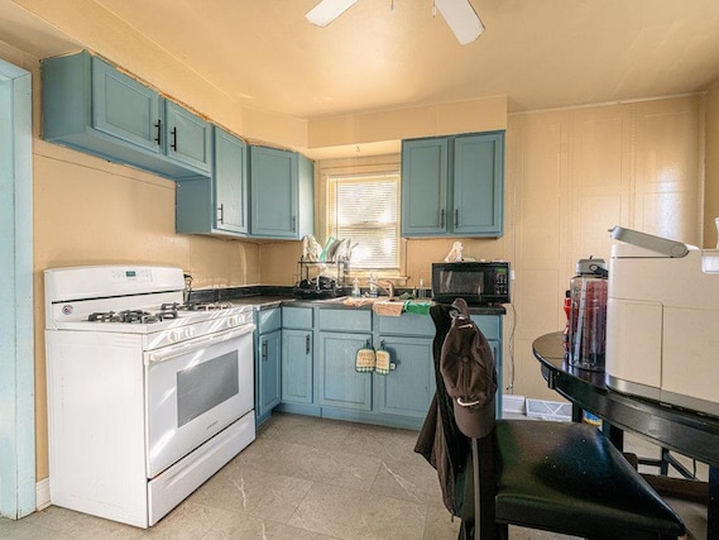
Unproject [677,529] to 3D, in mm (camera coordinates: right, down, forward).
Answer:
(787, 638, 745)

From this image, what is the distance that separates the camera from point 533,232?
2.72m

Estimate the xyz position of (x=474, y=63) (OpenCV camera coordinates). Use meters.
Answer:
(0.79, -1.40, 2.12)

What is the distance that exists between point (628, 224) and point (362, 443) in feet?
8.96

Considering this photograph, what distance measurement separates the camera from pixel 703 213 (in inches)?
93.0

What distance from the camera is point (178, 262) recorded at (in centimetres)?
257

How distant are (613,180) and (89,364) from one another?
377 cm

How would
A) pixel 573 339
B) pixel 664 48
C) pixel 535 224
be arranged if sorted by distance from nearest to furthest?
pixel 573 339
pixel 664 48
pixel 535 224

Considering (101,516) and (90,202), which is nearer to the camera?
(101,516)

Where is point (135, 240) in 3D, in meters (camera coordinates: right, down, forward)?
(-1.51, -0.20, 2.23)

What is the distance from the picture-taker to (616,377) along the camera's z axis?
31.4 inches

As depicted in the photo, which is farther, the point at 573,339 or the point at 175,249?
the point at 175,249

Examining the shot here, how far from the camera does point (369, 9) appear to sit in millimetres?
1689

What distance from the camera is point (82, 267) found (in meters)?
1.82

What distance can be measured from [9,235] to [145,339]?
0.86m

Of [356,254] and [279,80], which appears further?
[356,254]

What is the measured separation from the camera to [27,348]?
167cm

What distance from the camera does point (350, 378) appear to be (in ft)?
8.19

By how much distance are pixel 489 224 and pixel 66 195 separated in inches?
108

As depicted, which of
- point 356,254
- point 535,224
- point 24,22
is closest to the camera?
point 24,22

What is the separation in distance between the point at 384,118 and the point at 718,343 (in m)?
2.70

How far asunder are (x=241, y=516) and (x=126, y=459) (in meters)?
0.62

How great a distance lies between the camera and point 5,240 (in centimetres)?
164
